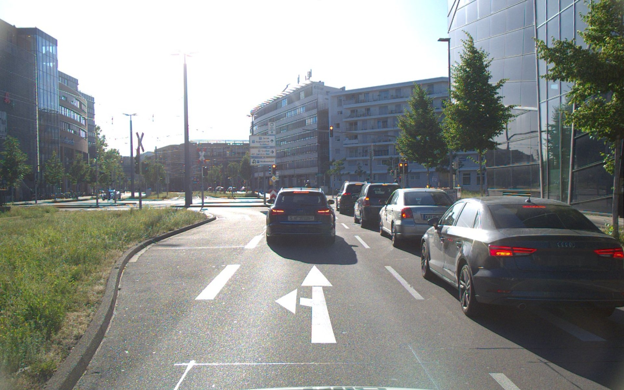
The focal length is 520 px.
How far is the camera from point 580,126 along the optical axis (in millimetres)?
12110

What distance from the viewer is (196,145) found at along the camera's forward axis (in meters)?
43.0

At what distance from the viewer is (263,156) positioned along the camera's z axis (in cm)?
3963

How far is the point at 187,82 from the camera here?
44.7 m

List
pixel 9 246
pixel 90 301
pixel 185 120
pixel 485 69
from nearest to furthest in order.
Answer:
pixel 90 301 < pixel 9 246 < pixel 485 69 < pixel 185 120

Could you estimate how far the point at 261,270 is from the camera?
30.7 feet

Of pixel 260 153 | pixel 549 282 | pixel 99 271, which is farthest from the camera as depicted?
pixel 260 153

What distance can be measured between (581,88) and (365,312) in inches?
342

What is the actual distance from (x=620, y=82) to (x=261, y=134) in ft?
97.7

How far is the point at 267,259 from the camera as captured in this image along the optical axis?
422 inches

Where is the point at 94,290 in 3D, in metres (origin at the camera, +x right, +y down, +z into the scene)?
(-3.06, 1.29, 7.20)

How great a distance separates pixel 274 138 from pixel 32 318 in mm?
34511

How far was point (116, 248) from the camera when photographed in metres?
11.6

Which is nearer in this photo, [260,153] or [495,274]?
[495,274]

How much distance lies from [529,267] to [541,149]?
22997 mm

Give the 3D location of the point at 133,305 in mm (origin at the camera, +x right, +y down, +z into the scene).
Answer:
(-2354, 1396, 6742)

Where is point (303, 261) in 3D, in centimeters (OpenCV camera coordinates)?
(-27, 133, 1044)

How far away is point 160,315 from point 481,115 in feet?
61.5

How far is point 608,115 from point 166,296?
33.4 feet

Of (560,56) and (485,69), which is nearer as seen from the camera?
(560,56)

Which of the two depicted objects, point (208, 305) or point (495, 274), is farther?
point (208, 305)

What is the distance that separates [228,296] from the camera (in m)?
7.21

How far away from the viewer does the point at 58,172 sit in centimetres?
7931
